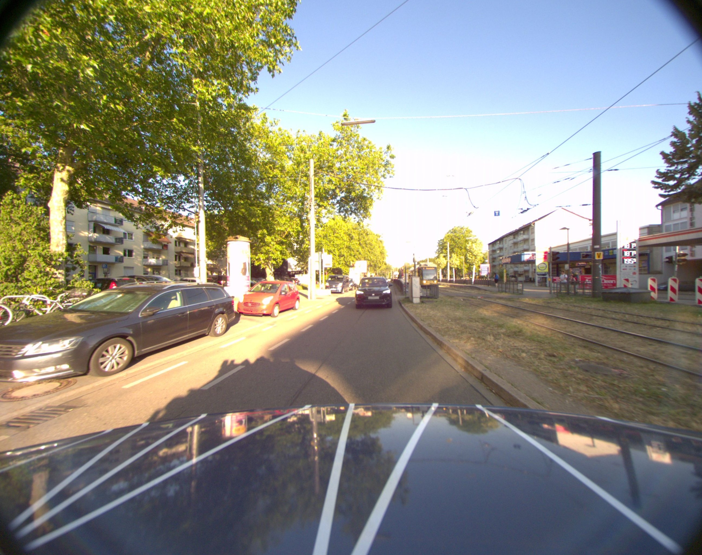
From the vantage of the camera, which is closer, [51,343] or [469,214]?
[51,343]

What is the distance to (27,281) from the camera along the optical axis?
8166mm

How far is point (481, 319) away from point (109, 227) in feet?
154

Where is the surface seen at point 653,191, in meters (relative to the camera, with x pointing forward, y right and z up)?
(9.33, 11.41, 3.35)

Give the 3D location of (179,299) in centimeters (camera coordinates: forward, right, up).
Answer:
(572, -402, -45)

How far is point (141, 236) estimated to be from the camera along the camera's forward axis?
40.5 metres

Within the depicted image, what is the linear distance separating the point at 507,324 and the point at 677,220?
46514 millimetres

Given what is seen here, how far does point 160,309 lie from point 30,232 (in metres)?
7.37

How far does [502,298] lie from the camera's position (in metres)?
16.8

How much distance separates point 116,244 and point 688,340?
53.2 m

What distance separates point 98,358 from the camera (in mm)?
3899

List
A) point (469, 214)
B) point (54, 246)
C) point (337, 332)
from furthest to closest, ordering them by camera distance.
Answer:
1. point (469, 214)
2. point (54, 246)
3. point (337, 332)

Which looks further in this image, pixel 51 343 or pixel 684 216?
pixel 684 216

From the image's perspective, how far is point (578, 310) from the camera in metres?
11.0

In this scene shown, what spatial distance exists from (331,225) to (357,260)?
9.11m

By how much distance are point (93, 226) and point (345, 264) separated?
38.9 meters

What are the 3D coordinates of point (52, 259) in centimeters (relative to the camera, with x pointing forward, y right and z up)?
(839, -1019, 70)

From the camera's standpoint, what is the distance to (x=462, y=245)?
70051mm

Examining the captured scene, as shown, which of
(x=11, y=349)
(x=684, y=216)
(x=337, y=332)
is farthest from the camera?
(x=684, y=216)

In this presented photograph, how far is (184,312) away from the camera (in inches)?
226

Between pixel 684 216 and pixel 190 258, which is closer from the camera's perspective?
pixel 684 216

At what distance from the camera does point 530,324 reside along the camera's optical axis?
317 inches

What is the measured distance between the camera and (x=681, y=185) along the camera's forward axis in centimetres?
893
